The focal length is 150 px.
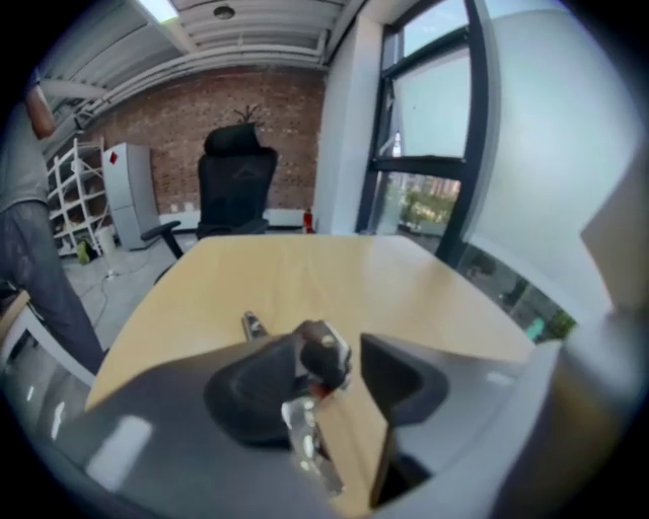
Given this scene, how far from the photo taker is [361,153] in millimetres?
1180

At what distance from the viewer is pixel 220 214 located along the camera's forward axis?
796mm

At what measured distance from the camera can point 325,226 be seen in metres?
1.732

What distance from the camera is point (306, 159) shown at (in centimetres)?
211.2

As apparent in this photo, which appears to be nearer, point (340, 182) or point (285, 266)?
point (285, 266)

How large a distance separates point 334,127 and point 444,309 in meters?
1.836

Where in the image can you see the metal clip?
[322,353]

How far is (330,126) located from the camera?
1428 millimetres

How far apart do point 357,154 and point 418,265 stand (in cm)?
126.8

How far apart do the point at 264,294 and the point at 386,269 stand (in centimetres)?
23.6

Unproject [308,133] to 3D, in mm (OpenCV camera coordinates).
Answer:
(-262, -1904, 1908)

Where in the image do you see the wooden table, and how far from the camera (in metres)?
(334,270), 0.284 metres

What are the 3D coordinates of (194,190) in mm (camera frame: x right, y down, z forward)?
(-2100, -1112, 1863)

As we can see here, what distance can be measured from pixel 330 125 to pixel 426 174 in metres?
1.363

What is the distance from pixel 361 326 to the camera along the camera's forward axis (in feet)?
0.586

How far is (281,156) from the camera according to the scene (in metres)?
2.004

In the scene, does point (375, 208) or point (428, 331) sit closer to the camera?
point (428, 331)

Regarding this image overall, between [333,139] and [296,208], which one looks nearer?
[333,139]

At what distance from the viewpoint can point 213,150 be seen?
648 millimetres
